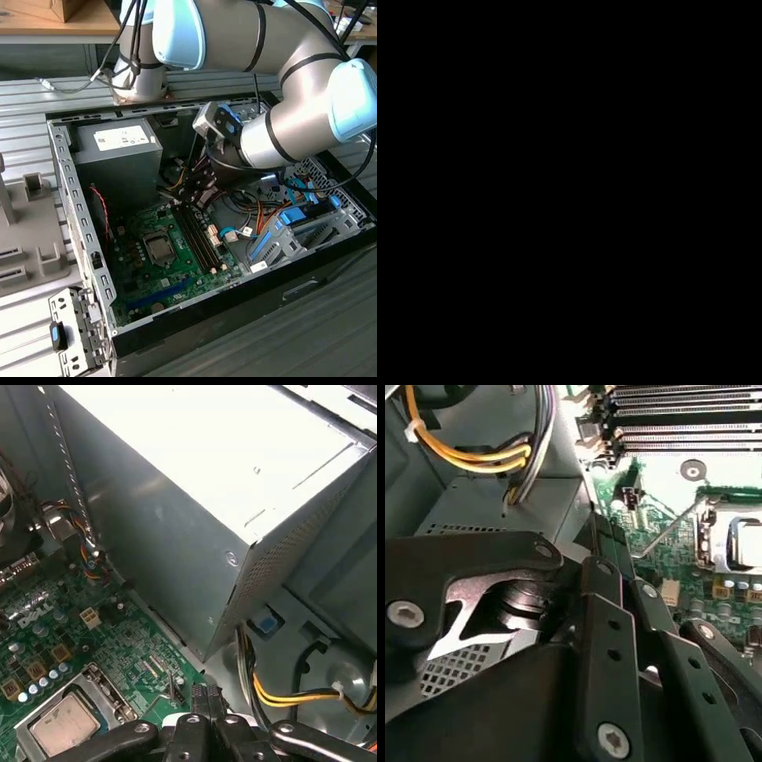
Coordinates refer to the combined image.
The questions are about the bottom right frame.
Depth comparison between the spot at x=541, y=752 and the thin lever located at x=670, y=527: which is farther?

The thin lever located at x=670, y=527

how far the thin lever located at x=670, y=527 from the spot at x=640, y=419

67 mm

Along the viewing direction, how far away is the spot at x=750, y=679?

107 mm

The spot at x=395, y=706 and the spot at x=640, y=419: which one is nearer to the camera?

The spot at x=395, y=706

